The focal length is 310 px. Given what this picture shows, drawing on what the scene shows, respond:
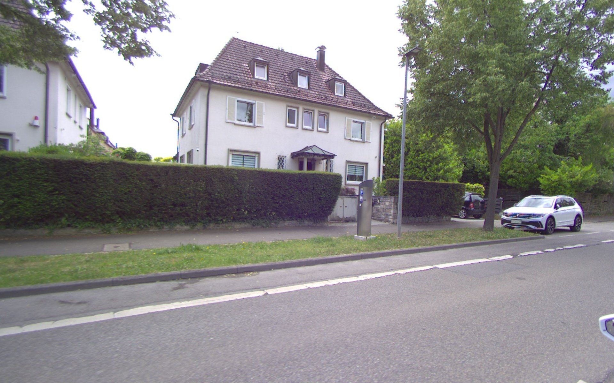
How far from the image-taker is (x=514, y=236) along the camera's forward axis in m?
11.2

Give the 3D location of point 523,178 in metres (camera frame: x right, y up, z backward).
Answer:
(16.43, 1.13, -24.19)

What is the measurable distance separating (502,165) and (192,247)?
83.8ft

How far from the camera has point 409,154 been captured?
24.9 meters

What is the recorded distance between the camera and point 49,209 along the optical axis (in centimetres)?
821

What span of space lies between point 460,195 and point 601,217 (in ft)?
46.0

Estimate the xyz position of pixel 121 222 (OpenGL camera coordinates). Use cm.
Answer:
(-546, -80, -913)

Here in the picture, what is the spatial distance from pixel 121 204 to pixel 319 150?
11.7 meters

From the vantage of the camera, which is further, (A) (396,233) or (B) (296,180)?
(B) (296,180)

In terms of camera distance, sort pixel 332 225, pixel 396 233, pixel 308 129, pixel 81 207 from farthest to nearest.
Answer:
pixel 308 129, pixel 332 225, pixel 396 233, pixel 81 207

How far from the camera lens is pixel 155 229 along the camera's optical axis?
959 centimetres

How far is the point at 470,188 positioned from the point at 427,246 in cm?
1372

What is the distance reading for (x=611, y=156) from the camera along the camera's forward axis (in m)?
28.4

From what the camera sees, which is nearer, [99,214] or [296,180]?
[99,214]

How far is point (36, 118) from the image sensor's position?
13559mm

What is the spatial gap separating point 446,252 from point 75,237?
9654mm

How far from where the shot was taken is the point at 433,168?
914 inches

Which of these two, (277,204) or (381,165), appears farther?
(381,165)

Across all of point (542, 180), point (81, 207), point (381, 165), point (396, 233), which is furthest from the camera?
point (381, 165)

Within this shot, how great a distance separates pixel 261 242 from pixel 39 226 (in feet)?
19.0

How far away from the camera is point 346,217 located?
13.9 metres

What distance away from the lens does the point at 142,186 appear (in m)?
9.07

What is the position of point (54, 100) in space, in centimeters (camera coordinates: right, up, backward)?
(-1119, 394, -1381)
